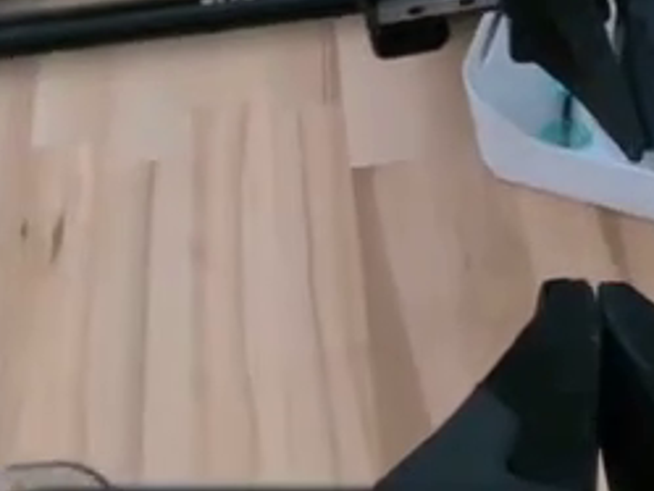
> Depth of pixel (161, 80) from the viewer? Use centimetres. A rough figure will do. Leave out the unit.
56
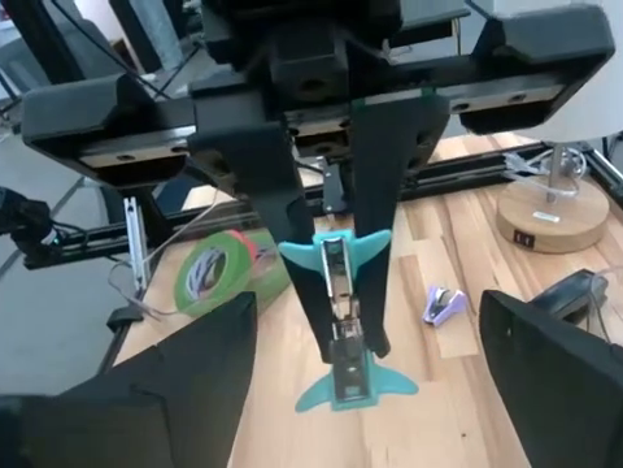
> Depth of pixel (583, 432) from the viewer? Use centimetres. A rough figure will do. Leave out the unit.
7
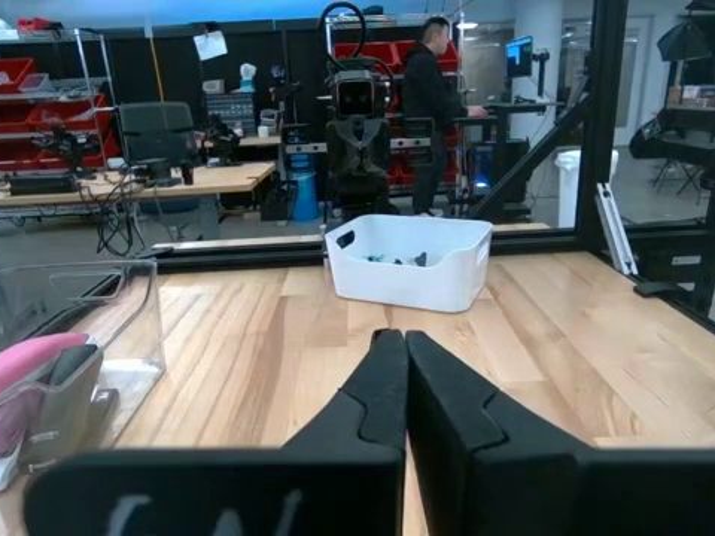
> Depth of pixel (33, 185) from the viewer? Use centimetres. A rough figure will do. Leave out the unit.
205
